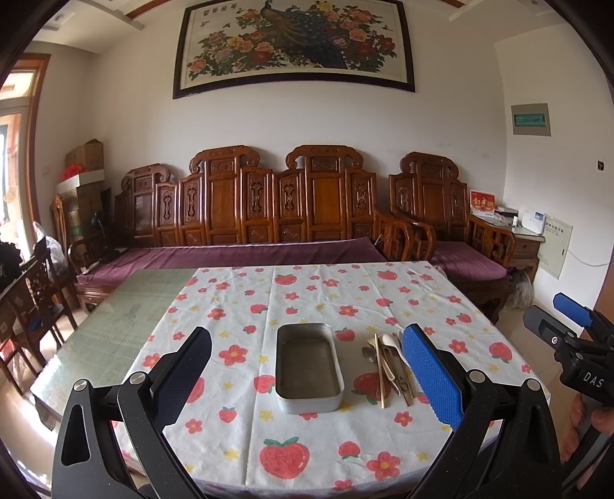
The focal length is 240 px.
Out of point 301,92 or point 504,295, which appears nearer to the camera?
point 504,295

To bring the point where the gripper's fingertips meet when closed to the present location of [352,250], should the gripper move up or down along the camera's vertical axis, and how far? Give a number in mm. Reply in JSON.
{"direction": "up", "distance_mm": 98}

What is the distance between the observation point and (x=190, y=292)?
2.485 feet

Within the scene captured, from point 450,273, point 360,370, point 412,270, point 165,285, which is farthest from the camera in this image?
point 450,273

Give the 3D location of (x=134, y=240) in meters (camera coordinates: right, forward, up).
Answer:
(-1.394, 1.535, 0.168)

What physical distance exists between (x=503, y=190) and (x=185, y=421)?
2565 mm

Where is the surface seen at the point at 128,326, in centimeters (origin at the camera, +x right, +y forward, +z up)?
(-55.3, 55.8, -20.3)

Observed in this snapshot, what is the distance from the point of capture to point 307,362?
48.8 cm

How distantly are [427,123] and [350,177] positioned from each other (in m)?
0.800

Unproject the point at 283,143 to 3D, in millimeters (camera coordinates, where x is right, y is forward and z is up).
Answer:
(-160, 1468, 806)

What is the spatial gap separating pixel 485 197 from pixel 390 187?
89.3 cm

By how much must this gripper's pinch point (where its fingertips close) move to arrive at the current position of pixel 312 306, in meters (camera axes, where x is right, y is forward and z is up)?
(0.018, 0.562, -0.100)

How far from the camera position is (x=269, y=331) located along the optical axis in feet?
1.933

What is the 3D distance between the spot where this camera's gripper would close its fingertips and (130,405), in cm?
10.0

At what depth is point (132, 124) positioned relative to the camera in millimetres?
1303

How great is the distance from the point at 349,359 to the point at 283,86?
5.465 feet

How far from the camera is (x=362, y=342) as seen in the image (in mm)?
545

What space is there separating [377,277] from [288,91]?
1.376 metres

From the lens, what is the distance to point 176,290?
0.772m

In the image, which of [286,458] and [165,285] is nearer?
[286,458]

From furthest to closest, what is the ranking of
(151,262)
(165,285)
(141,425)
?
(151,262), (165,285), (141,425)

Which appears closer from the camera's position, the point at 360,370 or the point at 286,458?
the point at 286,458

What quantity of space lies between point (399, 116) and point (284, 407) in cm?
181.4

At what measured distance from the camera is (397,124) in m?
1.412

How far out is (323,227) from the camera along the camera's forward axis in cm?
156.1

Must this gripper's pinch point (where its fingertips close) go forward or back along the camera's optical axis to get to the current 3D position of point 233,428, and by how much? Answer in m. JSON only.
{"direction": "forward", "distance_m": 0.197}

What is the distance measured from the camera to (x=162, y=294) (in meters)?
0.736
